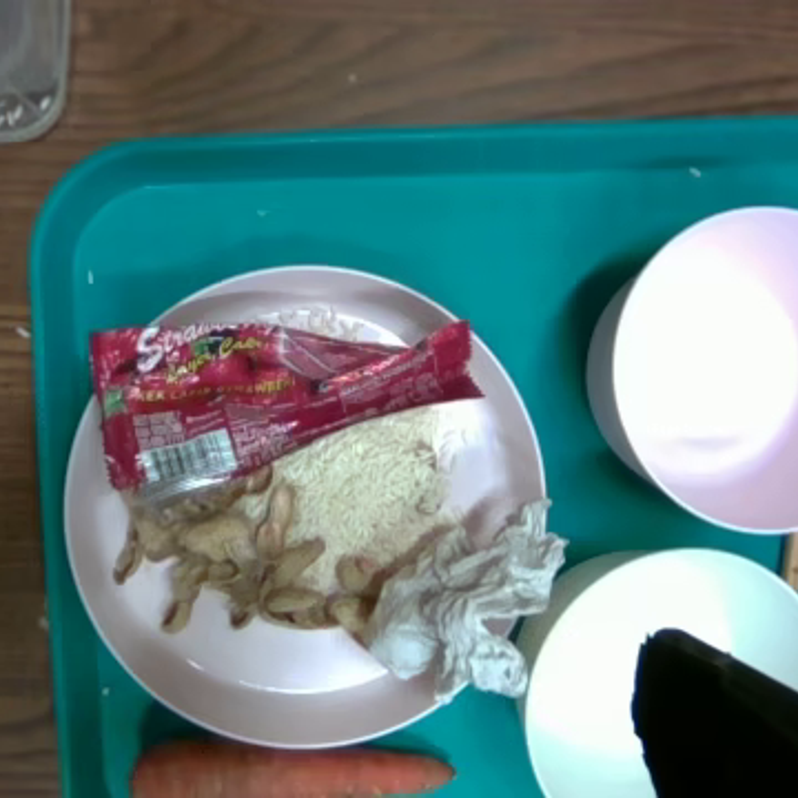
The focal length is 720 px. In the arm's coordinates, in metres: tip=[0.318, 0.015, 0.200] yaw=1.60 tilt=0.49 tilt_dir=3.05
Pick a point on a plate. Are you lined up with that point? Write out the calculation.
Plate: at (284, 688)
Going straight down, the gripper lands at: (260, 500)
Gap right in the picture ~ 0.011 m
Gap up in the picture ~ -0.076 m
Picture right, in the arm's axes = (cos(yaw), sin(yaw)) = (cos(1.60), sin(1.60)) = (-0.029, 1.000)
Picture up, in the arm's axes = (-sin(yaw), cos(yaw)) = (-1.000, -0.029)
Move = gap right * picture right + gap up * picture up = 0.011 * (-0.029, 1.000) + (-0.076) * (-1.000, -0.029) = (0.076, 0.013) m
Target = tip + move = (0.318, 0.015) + (0.076, 0.013) = (0.394, 0.028) m
Length of the move = sqrt(0.076**2 + 0.013**2) = 0.077 m
Lined up (within 0.02 m)? 0.077 >= 0.02, so no
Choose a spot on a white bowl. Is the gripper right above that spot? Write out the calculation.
White bowl: at (759, 346)
Going straight down, the gripper lands at: (260, 500)
Gap right in the picture ~ 0.211 m
Gap up in the picture ~ 0.065 m
Picture right, in the arm's axes = (cos(yaw), sin(yaw)) = (cos(1.60), sin(1.60)) = (-0.029, 1.000)
Picture up, in the arm's axes = (-sin(yaw), cos(yaw)) = (-1.000, -0.029)
Move = gap right * picture right + gap up * picture up = 0.211 * (-0.029, 1.000) + 0.065 * (-1.000, -0.029) = (-0.071, 0.209) m
Target = tip + move = (0.318, 0.015) + (-0.071, 0.209) = (0.247, 0.224) m
Length of the move = sqrt((-0.071)**2 + 0.209**2) = 0.221 m
Lined up (within 0.02 m)? 0.221 >= 0.02, so no
